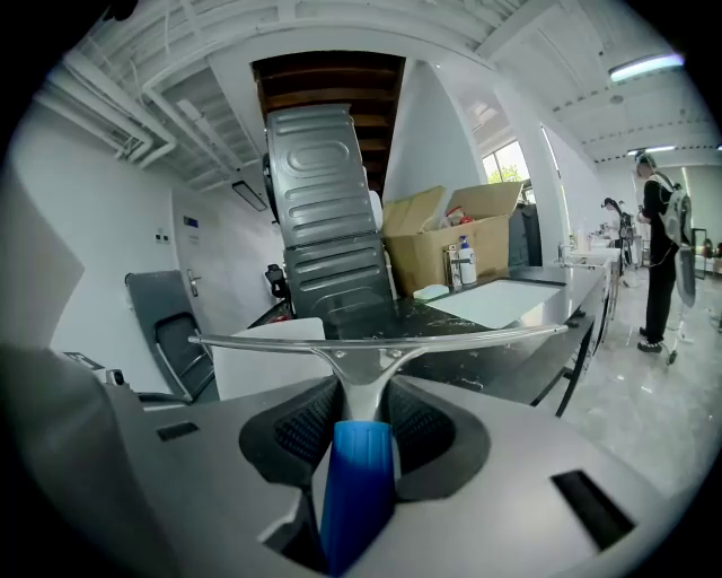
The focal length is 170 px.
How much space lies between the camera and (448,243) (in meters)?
0.681

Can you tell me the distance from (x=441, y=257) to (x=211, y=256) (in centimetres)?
285.0

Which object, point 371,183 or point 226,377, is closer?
point 226,377

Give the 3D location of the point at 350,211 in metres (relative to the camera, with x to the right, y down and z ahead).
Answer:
(-0.068, -0.413, 0.846)

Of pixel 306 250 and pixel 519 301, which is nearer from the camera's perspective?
pixel 519 301

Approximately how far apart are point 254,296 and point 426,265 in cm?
334.4

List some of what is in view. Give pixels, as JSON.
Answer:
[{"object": "blue handle", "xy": [359, 479]}, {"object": "blade", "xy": [371, 343]}]

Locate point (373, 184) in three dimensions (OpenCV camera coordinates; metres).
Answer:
(0.153, -1.521, 2.220)

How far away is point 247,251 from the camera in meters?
3.067

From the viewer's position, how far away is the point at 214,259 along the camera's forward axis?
2031 millimetres

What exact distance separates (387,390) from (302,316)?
84.4 cm

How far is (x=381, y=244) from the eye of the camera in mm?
917

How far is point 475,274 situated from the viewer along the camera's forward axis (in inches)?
26.70

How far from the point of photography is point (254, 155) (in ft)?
5.656

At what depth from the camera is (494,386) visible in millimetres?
170

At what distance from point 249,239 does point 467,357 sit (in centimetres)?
411.5

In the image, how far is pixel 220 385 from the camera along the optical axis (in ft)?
1.572

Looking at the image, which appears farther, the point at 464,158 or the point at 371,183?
the point at 371,183
